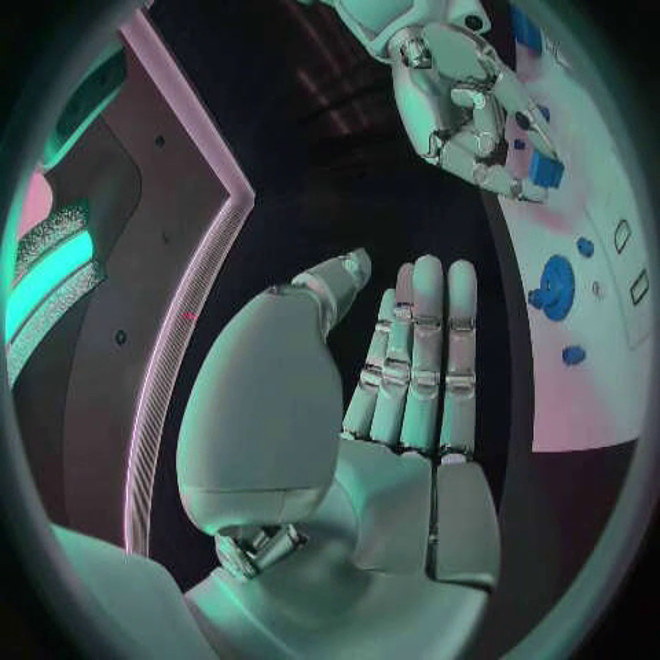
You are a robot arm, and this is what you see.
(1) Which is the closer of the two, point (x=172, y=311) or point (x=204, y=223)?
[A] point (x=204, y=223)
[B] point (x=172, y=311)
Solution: B
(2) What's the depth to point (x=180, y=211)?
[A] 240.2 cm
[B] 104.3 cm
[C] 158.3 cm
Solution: B
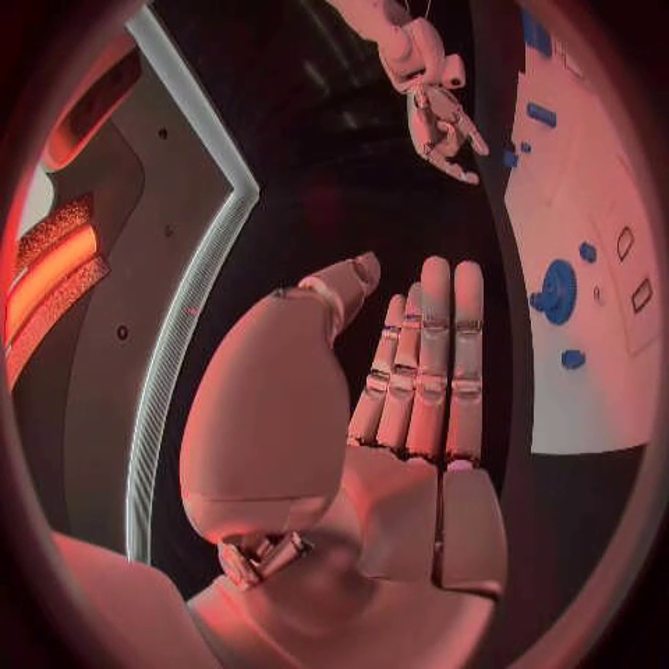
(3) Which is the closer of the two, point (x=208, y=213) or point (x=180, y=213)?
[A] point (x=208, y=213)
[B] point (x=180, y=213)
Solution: B
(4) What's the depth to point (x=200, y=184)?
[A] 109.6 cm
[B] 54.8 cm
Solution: A
